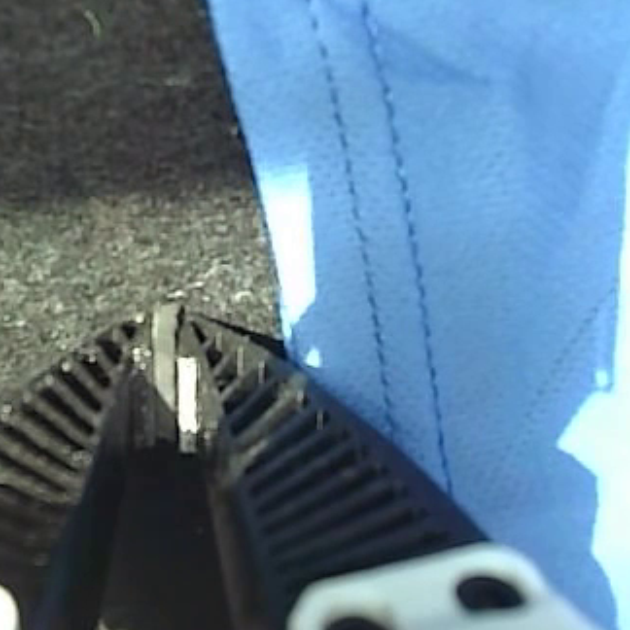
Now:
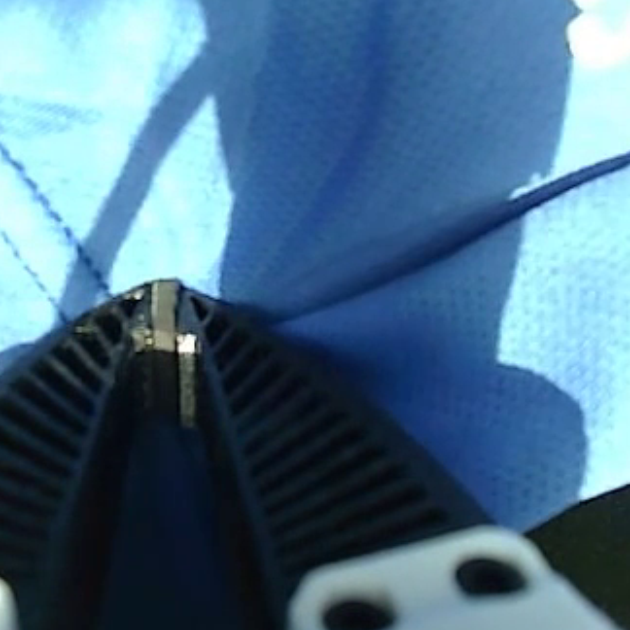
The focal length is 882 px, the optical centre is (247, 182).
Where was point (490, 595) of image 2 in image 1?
on the gripper
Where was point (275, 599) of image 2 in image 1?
on the gripper
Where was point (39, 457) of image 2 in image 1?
on the gripper
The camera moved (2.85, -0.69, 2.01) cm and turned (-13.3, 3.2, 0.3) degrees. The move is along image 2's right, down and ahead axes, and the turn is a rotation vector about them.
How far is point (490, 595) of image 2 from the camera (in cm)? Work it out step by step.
Same point in image 1: it moves with the camera, so can't triangulate
Depth ≈ 7.8 cm
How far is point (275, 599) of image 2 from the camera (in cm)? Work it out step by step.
Same point in image 1: it moves with the camera, so can't triangulate
Depth ≈ 7.8 cm
